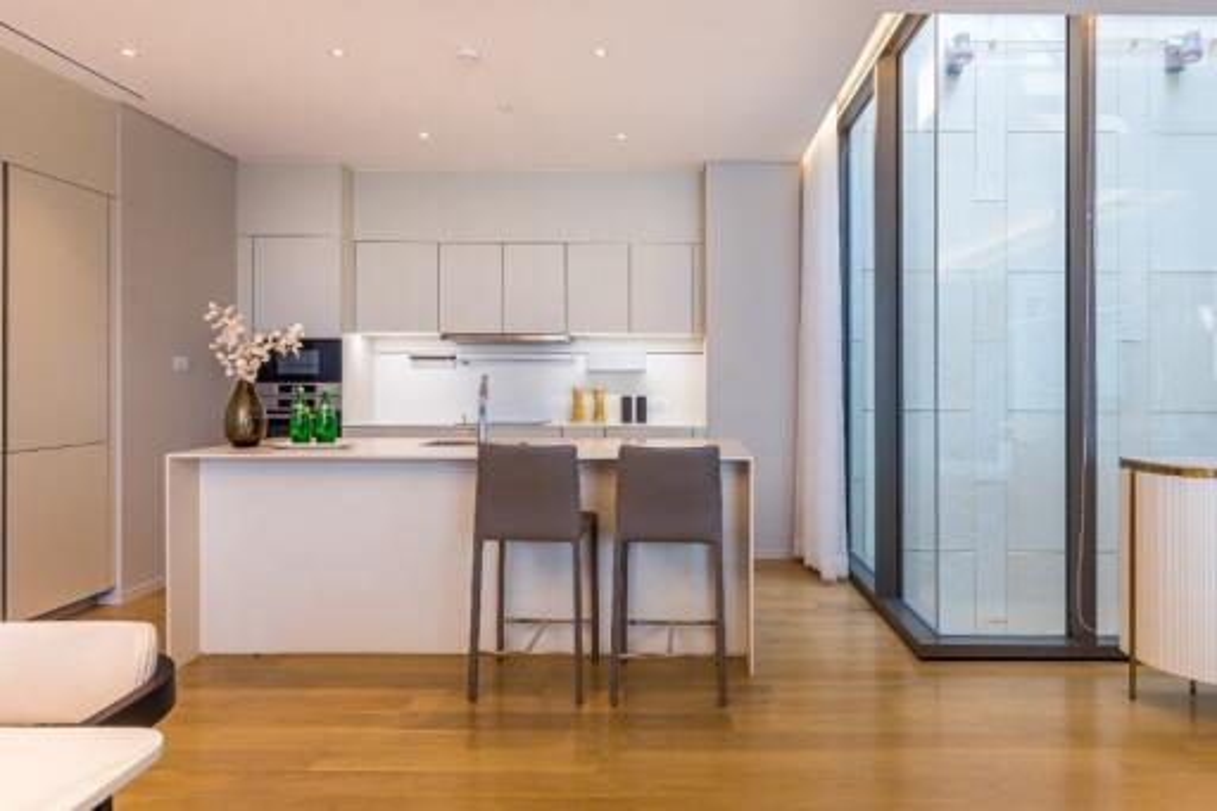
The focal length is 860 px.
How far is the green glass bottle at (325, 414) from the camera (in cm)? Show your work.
Edges: (325, 390), (325, 444)
Actual span ≈ 26.4 cm
Span in pixels = 444 - 390 = 54 px
Depth = focal length * actual span / span in pixels = 860 * 26.4 / 54 = 420.4 cm
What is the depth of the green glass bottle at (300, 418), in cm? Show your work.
Edges: (301, 385), (301, 444)
Actual span ≈ 28.5 cm
Span in pixels = 444 - 385 = 59 px
Depth = focal length * actual span / span in pixels = 860 * 28.5 / 59 = 415.4 cm
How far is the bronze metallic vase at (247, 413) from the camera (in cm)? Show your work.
Edges: (244, 380), (244, 447)
Actual span ≈ 31.0 cm
Span in pixels = 447 - 380 = 67 px
Depth = focal length * actual span / span in pixels = 860 * 31.0 / 67 = 397.9 cm
